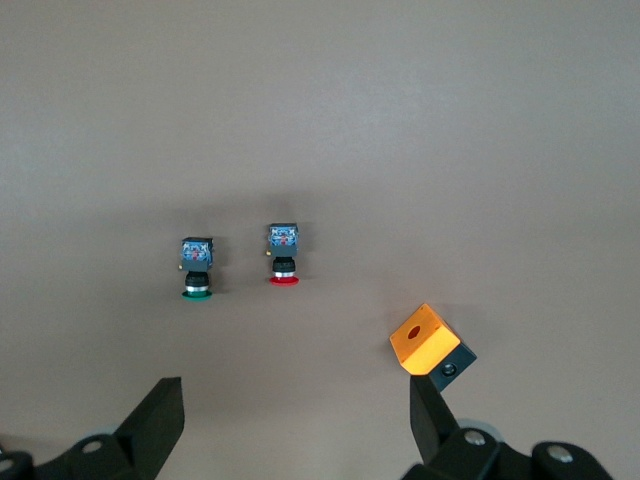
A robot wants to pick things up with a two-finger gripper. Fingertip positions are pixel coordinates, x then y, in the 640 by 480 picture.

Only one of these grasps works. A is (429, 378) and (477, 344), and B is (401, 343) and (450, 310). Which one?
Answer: A

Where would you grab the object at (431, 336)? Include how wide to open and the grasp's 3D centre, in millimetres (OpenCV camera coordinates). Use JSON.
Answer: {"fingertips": [[429, 376], [444, 313]], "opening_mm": 90, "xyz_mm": [148, 135, 498]}

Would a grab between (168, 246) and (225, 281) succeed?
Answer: Yes

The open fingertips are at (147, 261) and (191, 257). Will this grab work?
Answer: No

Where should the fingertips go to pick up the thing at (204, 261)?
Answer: [[177, 264], [222, 267]]

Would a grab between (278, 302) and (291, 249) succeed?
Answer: No

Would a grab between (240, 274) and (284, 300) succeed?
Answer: No

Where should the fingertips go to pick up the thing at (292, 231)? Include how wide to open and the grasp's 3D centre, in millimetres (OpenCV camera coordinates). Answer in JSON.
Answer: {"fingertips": [[259, 252], [305, 251]], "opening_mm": 59, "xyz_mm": [-51, 13, 505]}

